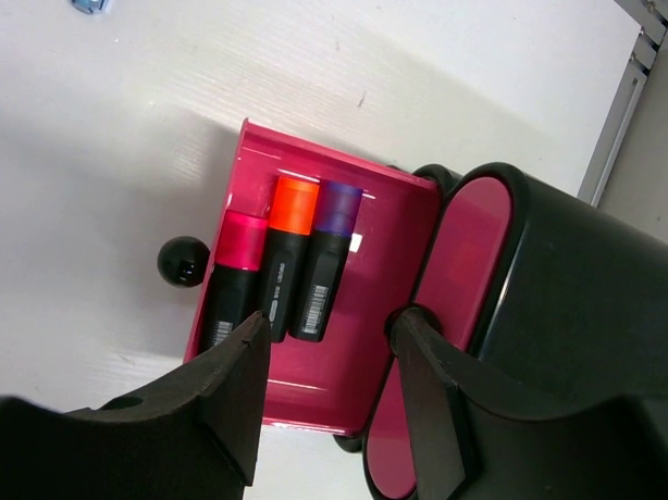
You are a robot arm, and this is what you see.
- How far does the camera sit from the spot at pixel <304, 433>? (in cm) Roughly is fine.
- 38 cm
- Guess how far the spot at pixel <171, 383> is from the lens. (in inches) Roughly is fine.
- 3 in
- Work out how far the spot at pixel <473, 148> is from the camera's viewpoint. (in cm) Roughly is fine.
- 40 cm
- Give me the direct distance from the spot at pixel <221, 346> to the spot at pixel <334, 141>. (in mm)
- 266 mm
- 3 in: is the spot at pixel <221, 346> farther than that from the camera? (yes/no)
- Yes
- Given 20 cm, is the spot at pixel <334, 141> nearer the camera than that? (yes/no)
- No
